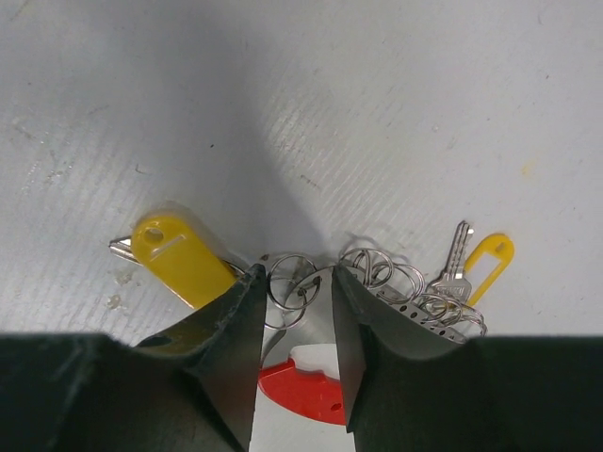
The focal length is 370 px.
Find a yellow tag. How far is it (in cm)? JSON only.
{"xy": [166, 245], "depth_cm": 13.2}
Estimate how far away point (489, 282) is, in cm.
20.5
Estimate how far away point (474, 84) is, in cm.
14.3
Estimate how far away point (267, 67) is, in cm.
11.7
